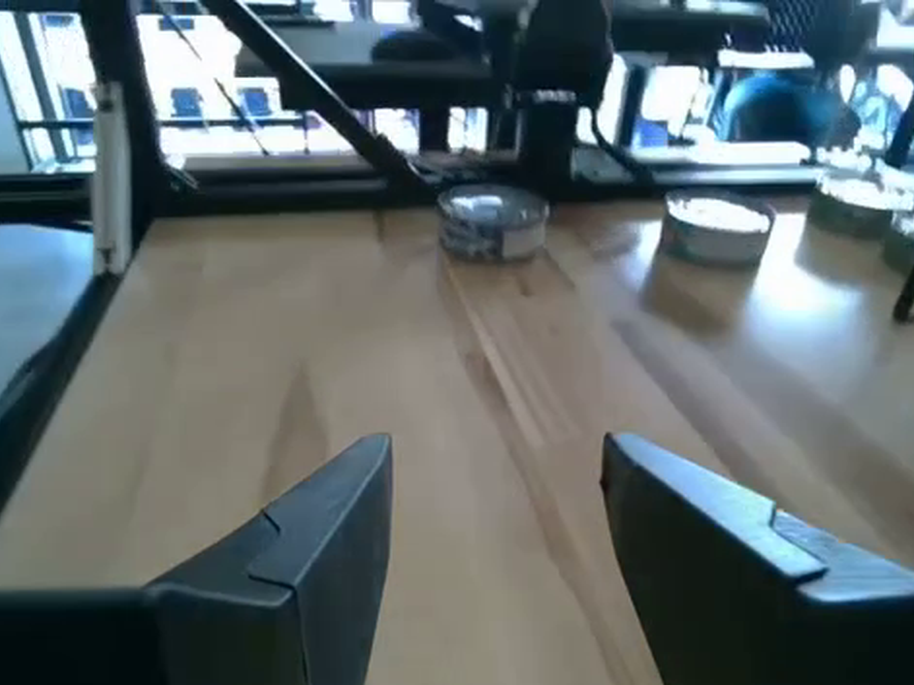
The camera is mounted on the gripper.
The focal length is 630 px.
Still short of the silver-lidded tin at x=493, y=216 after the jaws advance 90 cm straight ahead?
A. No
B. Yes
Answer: A
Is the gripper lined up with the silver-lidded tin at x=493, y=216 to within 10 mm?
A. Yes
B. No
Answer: B
